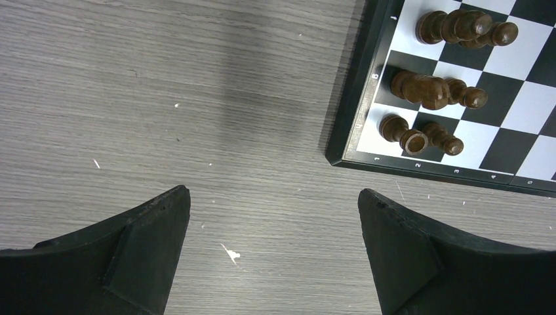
Which has the larger distance to the camera, point 59,199 or point 428,298? point 59,199
What depth would a depth sensor at the camera report for point 71,246? about 7.0 centimetres
Q: distance between point 271,235 and point 428,298? about 15.8 centimetres
Point 271,235 is how far from the camera? about 22.8 centimetres
Estimate depth: point 459,242. about 7.3 centimetres
What's the camera's distance to point 206,90? about 17.8 centimetres
I'd like the distance from the camera to point 440,240. about 7.6 centimetres
